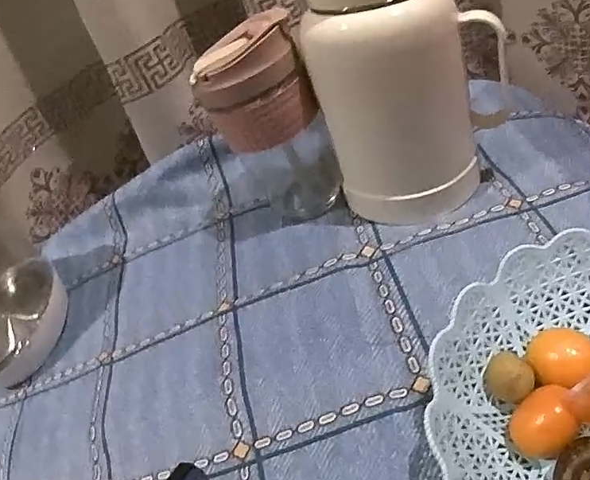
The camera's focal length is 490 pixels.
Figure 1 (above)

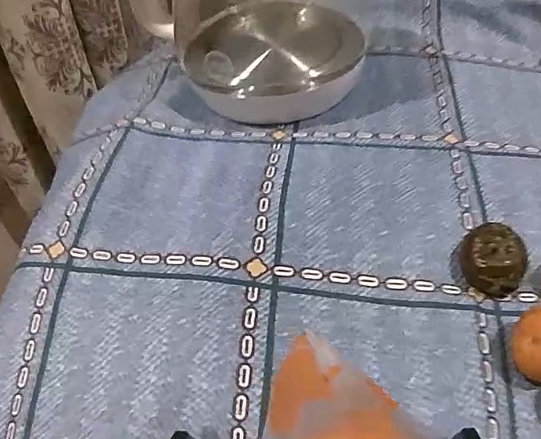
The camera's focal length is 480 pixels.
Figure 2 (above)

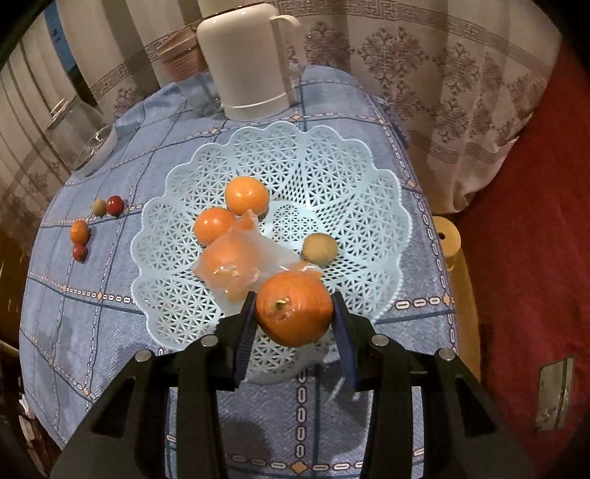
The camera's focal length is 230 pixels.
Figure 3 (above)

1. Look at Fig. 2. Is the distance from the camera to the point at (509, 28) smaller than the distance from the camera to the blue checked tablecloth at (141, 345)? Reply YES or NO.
NO.
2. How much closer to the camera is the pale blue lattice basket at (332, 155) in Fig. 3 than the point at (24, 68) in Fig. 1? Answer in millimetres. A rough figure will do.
311
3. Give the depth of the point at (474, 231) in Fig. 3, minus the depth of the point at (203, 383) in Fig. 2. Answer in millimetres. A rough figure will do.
519
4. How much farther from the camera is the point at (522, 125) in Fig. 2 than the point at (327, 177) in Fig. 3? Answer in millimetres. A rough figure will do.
140
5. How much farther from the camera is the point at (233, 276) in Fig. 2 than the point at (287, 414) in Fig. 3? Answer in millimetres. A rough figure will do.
140
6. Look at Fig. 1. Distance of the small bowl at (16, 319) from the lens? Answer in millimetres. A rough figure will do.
477
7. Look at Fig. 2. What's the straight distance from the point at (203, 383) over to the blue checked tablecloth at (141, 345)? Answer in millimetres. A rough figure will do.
42
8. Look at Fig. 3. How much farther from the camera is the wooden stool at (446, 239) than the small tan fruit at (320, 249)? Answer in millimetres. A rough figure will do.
605
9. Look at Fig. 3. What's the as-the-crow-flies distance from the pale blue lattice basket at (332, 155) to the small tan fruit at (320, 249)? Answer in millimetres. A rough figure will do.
90
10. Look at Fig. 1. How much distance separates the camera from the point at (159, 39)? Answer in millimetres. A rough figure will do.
461
